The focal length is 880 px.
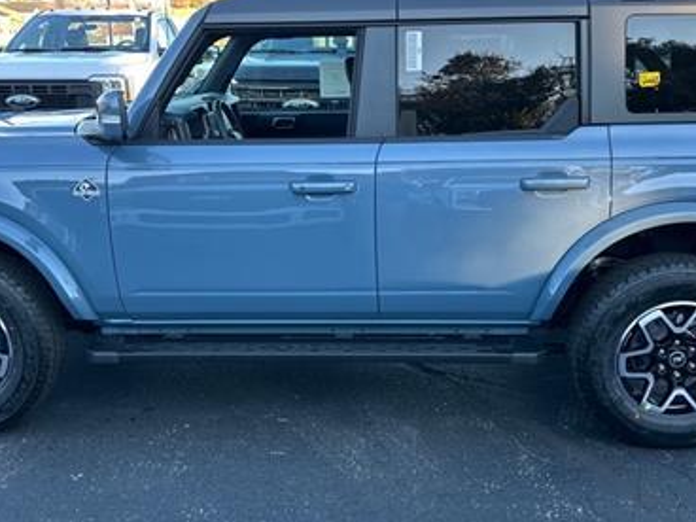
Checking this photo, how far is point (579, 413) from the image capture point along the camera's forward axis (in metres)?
4.04

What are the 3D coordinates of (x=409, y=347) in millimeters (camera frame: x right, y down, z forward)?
(262, 366, 3738)

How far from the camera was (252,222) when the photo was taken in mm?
3588

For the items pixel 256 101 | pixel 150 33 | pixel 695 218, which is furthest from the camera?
pixel 150 33

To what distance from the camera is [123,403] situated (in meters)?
4.22

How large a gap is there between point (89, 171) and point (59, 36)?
7.75 metres

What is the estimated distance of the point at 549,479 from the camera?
11.4 feet

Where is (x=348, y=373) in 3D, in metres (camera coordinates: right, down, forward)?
(0.01, 0.58, 4.51)

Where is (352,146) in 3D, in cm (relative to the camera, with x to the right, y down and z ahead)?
(2, -46, 355)

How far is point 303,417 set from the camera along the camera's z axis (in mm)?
4037

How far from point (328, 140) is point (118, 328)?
4.09 feet

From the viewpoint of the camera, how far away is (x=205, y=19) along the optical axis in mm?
3624

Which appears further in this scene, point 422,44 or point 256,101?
point 256,101

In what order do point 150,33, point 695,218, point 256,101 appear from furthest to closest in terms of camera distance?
point 150,33 → point 256,101 → point 695,218

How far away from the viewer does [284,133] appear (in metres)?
4.49

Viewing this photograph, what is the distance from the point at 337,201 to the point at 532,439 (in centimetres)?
134

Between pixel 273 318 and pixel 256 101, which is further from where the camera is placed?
pixel 256 101

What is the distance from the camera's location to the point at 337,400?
4.21 m

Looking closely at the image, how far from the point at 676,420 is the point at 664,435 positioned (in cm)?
8

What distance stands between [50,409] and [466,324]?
2006mm

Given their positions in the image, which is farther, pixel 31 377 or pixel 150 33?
pixel 150 33

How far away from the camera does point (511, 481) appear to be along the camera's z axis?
3.46 m

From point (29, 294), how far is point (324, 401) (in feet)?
4.66
